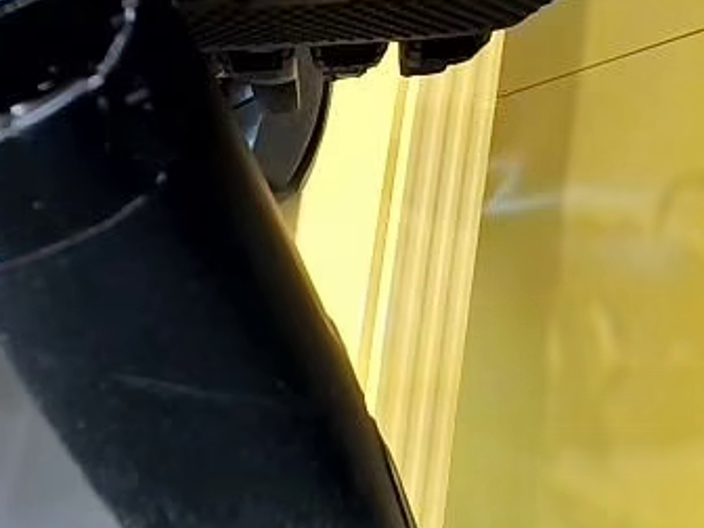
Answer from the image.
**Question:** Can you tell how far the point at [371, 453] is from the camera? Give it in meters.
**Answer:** 0.084 meters

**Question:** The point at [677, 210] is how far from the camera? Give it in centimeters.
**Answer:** 57.9 centimeters

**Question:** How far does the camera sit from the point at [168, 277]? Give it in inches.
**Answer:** 2.4 inches

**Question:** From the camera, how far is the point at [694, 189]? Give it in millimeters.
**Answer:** 567 millimeters

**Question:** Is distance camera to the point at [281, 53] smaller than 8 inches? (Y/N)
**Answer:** Y

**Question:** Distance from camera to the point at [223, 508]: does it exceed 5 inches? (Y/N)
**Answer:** N

